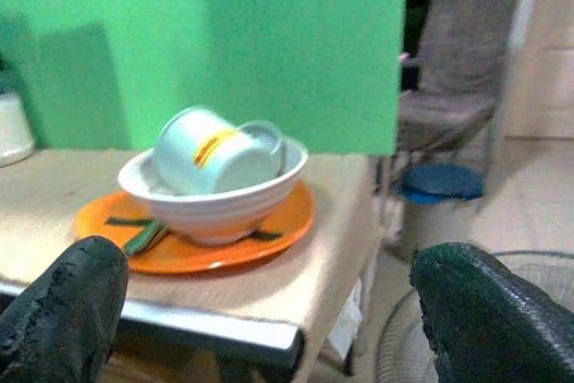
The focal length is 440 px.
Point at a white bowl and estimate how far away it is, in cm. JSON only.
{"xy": [221, 218], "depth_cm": 33.9}
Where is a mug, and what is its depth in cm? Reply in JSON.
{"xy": [204, 154], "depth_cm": 35.0}
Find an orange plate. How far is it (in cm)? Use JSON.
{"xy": [174, 254], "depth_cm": 37.2}
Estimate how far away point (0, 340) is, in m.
0.06
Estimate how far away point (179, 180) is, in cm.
36.4
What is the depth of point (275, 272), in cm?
34.1
